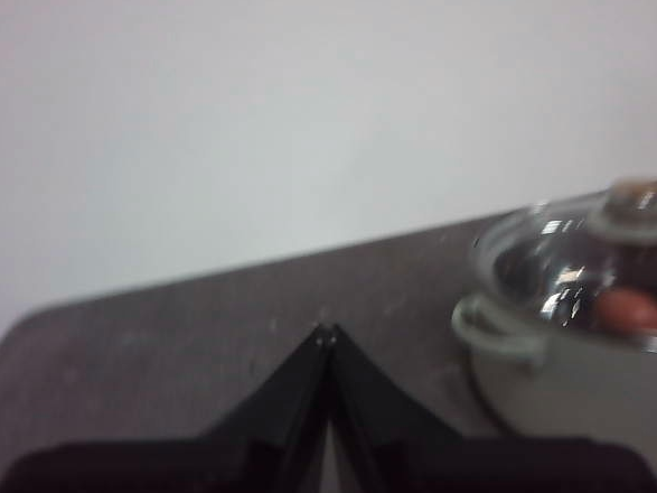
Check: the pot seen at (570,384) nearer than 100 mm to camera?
No
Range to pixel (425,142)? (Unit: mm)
Roughly 807 mm
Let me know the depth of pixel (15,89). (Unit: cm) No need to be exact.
Roughly 67 cm
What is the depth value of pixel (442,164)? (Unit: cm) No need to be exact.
Roughly 83 cm
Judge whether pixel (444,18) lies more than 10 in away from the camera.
Yes
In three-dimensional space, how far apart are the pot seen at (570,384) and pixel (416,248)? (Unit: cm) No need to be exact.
Roughly 46 cm
